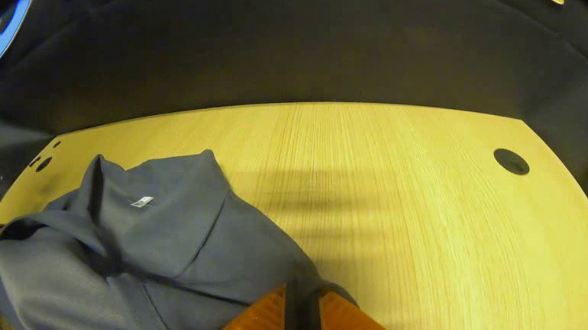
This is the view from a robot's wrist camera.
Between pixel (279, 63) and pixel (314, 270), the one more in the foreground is pixel (314, 270).
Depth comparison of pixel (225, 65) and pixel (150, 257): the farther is pixel (225, 65).
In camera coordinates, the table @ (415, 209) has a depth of 17.9 cm.
